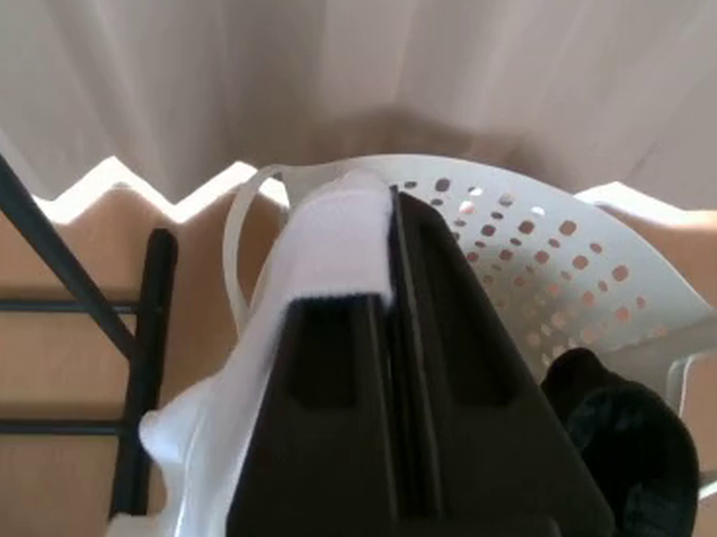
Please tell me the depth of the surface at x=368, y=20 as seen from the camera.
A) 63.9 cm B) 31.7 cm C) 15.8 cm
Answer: A
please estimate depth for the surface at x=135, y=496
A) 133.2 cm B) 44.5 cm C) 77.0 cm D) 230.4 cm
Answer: C
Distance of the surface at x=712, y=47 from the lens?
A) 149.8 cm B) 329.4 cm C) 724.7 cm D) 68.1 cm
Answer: D
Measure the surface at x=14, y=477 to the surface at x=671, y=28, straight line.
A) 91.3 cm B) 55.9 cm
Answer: A
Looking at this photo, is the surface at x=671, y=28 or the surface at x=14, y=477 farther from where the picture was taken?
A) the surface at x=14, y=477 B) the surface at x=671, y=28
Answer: A
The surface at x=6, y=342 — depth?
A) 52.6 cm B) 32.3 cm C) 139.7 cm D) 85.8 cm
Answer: D
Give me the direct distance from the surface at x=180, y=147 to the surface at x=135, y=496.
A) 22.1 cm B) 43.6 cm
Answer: B
